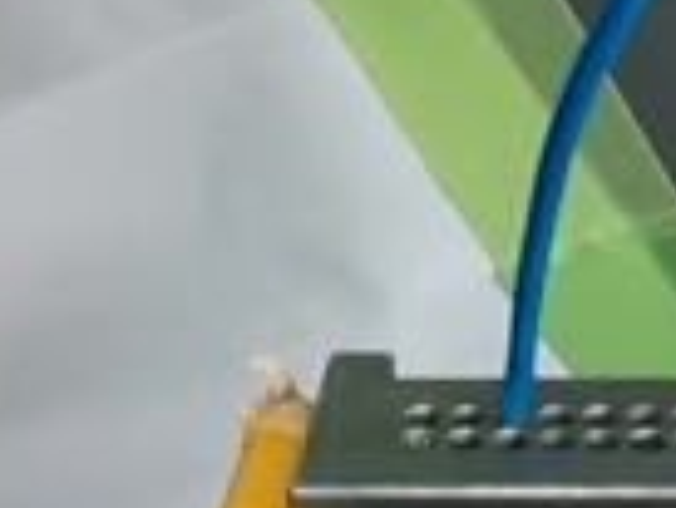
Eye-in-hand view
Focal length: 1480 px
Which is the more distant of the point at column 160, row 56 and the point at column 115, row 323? point at column 115, row 323
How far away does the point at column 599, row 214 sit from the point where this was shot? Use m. 0.252
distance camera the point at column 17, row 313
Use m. 0.343
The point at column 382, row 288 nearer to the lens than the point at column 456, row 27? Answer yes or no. No
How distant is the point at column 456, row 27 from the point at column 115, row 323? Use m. 0.125
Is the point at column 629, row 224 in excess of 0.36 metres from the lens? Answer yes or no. No
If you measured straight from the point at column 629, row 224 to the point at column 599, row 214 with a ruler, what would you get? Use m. 0.005
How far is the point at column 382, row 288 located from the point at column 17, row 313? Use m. 0.098
